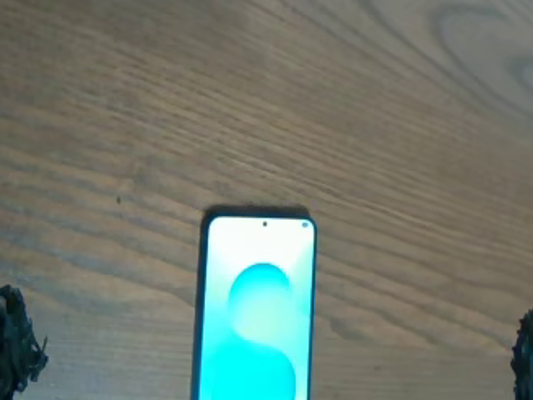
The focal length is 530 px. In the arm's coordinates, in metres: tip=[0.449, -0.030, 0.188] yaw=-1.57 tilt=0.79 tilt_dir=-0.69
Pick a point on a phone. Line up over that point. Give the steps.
Phone: pixel (257, 267)
Going straight down, the gripper lands at: (53, 258)
Error right in the picture ≈ 0.110 m
Error up in the picture ≈ -0.008 m
Picture right, in the arm's axes = (cos(yaw), sin(yaw)) = (cos(-1.57), sin(-1.57)) = (0.001, -1.000)
Picture up, in the arm's axes = (-sin(yaw), cos(yaw)) = (1.000, 0.001)
Move = error right × picture right + error up × picture up = 0.110 × (0.001, -1.000) + (-0.008) × (1.000, 0.001) = (-0.008, -0.110) m
Target = tip + move = (0.449, -0.030) + (-0.008, -0.110) = (0.441, -0.140) m
Length of the move = √((-0.008)² + (-0.110)²) = 0.110 m
Lined up already (within 0.02 m)? 0.110 ≥ 0.02, so no
